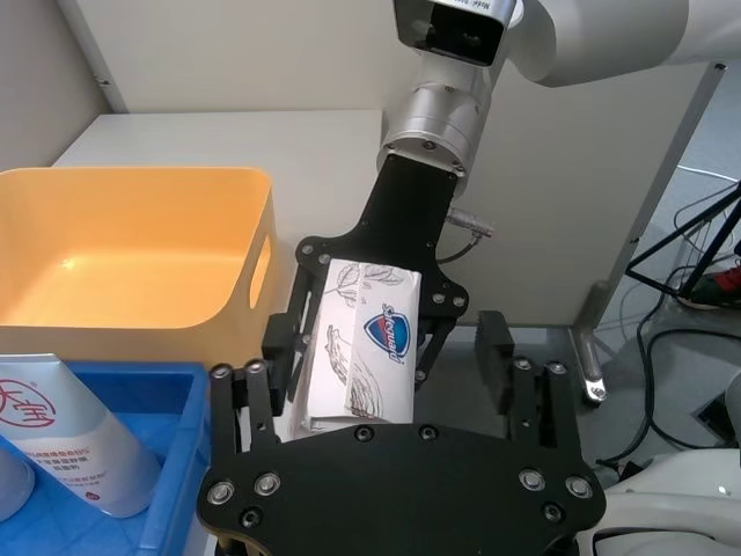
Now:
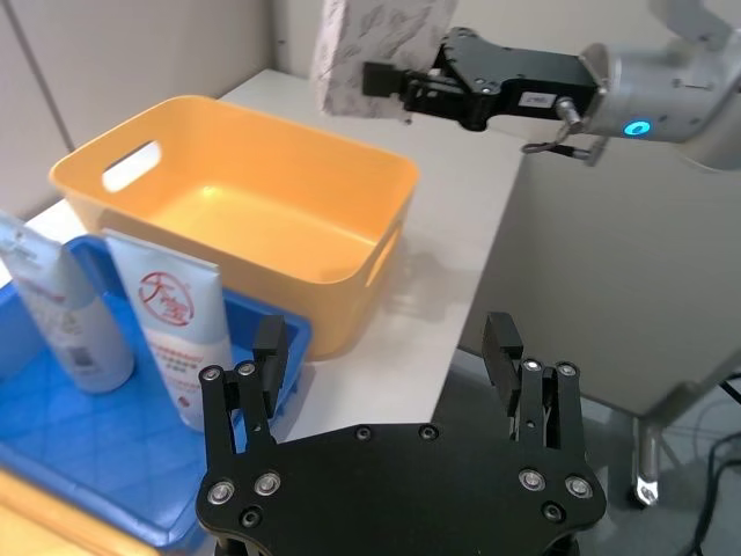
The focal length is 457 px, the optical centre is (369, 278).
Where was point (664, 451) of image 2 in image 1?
[599, 347]
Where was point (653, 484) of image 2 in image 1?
[599, 382]
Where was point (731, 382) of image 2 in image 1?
[633, 269]
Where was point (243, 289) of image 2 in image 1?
[122, 356]
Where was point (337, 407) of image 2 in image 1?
hidden
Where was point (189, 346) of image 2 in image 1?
[67, 442]
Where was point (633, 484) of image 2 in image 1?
[584, 388]
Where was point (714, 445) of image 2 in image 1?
[639, 326]
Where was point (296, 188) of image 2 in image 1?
[160, 230]
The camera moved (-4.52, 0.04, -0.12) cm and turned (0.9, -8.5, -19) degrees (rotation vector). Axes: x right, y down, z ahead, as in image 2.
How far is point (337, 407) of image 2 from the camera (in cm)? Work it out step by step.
In image 1: hidden, so can't triangulate
Depth ≈ 40.3 cm
